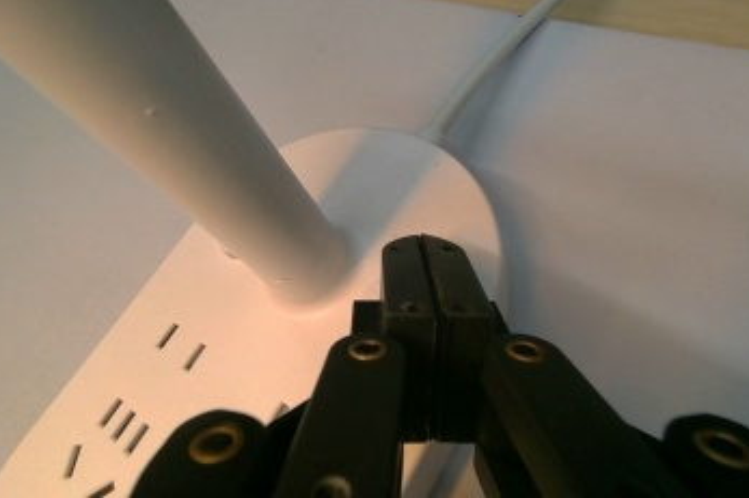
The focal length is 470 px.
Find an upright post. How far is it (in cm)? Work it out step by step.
Location: (160, 121)
Endpoints: (114, 152), (202, 48)
Apparent size = sqrt((202 - 114)**2 + (152 - 48)**2) = 136 px
Real size ~ 2.1 cm
Depth = focal length * real size / apparent size = 470 * 2.1 / 136 = 7.3 cm
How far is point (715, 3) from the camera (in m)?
0.19
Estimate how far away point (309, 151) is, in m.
0.15
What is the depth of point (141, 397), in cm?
12.5
